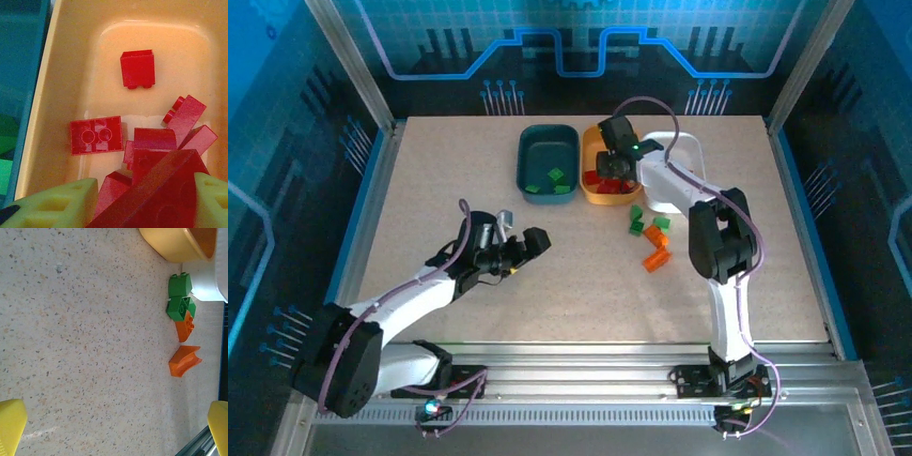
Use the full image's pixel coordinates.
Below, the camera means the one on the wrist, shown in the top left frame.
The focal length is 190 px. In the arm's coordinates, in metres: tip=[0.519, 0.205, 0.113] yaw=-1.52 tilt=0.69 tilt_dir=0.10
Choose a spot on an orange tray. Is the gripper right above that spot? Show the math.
Orange tray: at (35, 143)
Spot straight below the gripper: (141, 185)
Error right in the image ≈ -0.077 m
Error up in the image ≈ 0.024 m
Image right, in the arm's axes = (cos(yaw), sin(yaw)) = (cos(-1.52), sin(-1.52)) = (0.051, -0.999)
Image up, in the arm's axes = (-sin(yaw), cos(yaw)) = (0.999, 0.051)
Move = error right · image right + error up · image up = -0.077 · (0.051, -0.999) + 0.024 · (0.999, 0.051) = (0.020, 0.078) m
Goal = tip + move = (0.519, 0.205) + (0.020, 0.078) = (0.539, 0.283) m
Distance to move = √(0.020² + 0.078²) = 0.081 m
Lined up (within 0.02 m)? 0.081 ≥ 0.02, so no
